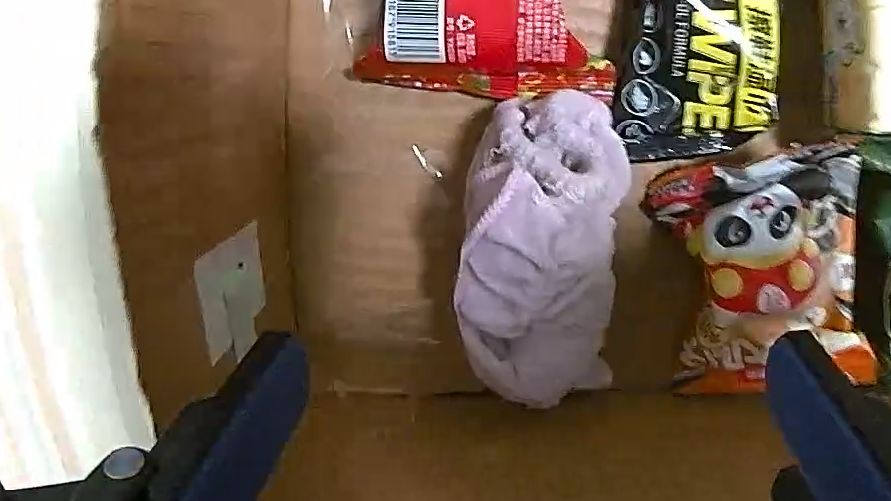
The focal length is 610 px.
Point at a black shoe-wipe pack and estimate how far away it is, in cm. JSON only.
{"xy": [715, 5], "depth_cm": 18.8}
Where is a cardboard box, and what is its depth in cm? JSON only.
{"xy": [202, 45], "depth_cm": 13.9}
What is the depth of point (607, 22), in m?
0.207
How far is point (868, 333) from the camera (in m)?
0.200
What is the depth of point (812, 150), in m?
0.187
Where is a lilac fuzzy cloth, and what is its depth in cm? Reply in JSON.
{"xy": [536, 264], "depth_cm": 16.8}
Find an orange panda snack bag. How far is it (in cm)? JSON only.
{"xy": [760, 274], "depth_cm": 19.3}
